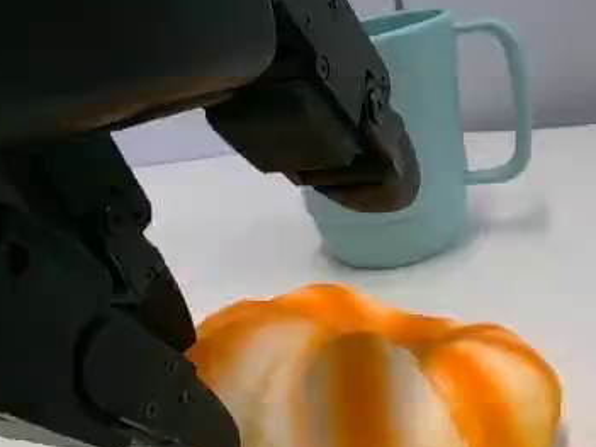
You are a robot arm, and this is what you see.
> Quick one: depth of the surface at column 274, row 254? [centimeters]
34.3
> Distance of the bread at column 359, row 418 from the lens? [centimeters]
13.9
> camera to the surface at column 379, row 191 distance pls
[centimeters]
16.8
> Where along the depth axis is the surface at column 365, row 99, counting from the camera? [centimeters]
15.3
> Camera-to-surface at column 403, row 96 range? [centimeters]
26.1
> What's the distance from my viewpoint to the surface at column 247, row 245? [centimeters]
36.4
